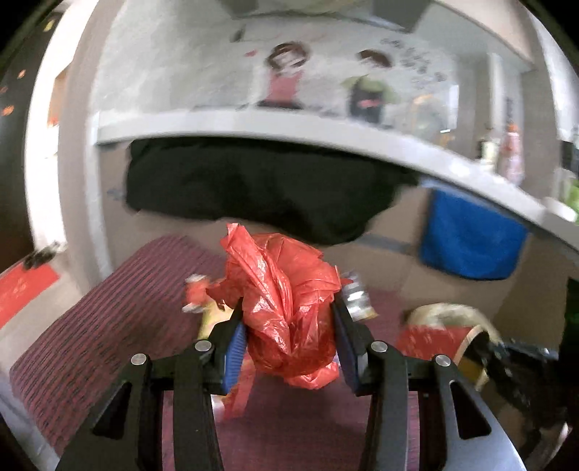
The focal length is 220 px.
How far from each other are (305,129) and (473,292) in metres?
0.57

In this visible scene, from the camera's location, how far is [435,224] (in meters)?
0.38

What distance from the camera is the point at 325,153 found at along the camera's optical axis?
38.5 centimetres

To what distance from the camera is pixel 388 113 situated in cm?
77.6

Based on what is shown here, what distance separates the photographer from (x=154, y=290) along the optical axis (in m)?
0.35

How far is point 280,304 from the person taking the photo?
99 mm

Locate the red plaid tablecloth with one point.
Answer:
[97, 325]

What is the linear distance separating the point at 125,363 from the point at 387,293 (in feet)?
1.66

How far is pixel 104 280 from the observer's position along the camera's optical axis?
1.062ft

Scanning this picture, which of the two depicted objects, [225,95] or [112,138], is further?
[225,95]

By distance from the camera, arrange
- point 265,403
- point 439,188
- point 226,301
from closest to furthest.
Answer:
point 226,301 < point 265,403 < point 439,188

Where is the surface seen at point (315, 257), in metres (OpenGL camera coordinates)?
(0.015, -0.007, -0.130)

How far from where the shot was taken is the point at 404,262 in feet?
1.45

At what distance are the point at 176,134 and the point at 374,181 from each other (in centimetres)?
42.6

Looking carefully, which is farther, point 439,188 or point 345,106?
point 345,106

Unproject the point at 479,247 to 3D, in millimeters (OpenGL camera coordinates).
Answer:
(441, -7, -377)

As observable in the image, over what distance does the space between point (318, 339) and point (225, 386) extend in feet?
0.17

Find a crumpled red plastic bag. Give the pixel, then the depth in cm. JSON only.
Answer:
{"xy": [286, 300], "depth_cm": 10.1}

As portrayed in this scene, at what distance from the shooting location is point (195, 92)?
2.828ft
